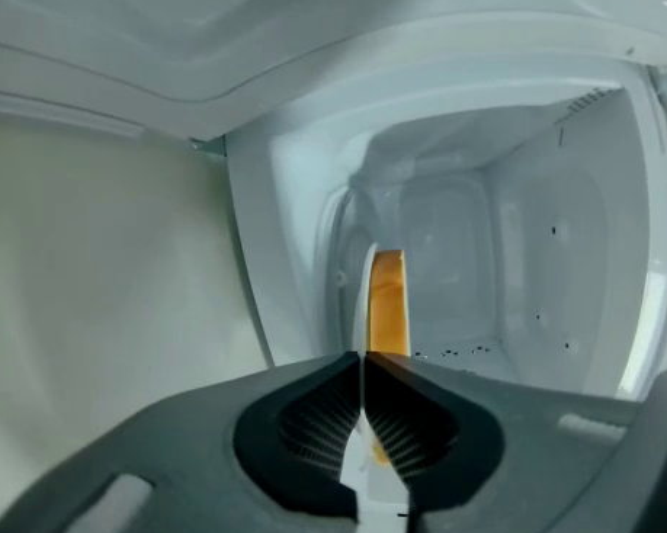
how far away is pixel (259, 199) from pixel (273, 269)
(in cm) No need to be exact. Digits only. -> 4
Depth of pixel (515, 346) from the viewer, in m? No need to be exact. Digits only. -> 0.25
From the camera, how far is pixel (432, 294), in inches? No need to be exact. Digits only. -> 13
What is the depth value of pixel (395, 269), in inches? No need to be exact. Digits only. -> 6
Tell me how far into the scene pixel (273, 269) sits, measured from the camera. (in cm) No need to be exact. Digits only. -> 12
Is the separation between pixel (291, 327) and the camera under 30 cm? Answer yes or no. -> Yes
